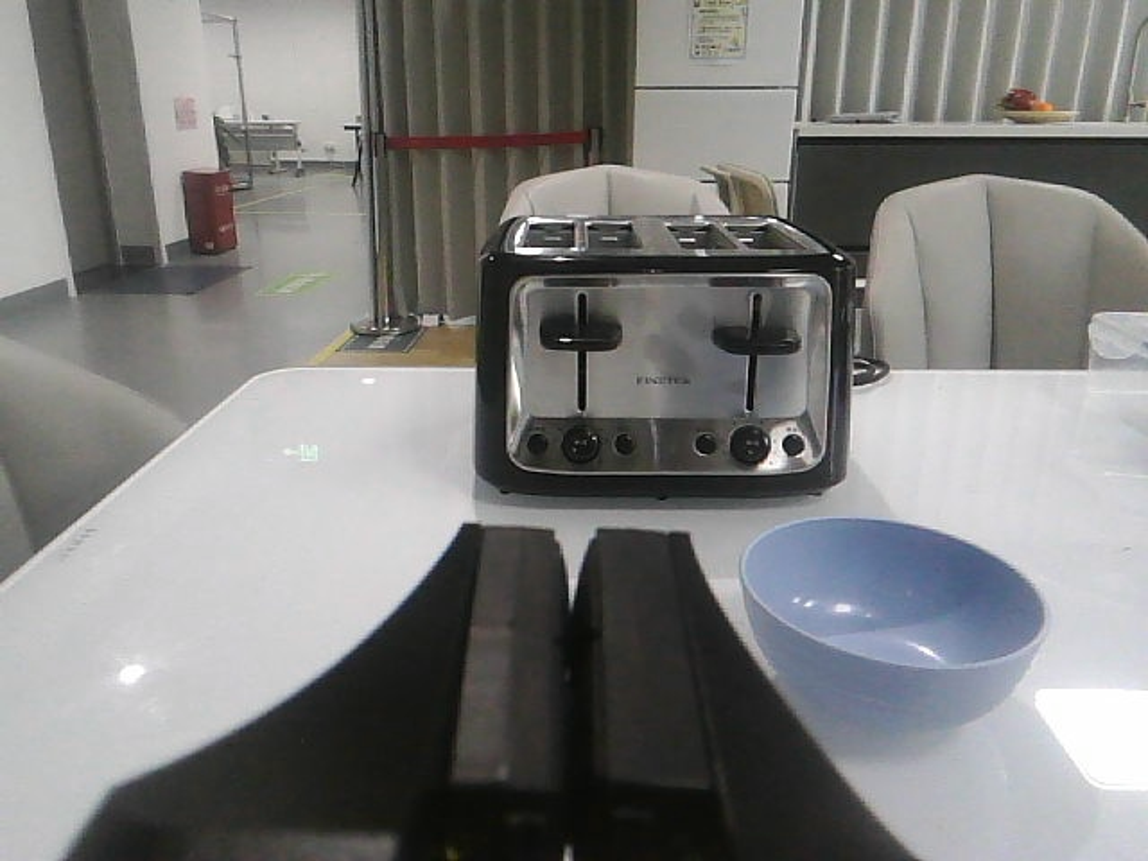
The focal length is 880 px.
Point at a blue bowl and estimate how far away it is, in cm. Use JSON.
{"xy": [892, 616], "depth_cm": 46.2}
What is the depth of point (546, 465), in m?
0.61
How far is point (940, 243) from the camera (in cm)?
137.8
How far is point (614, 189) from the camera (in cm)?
160.0
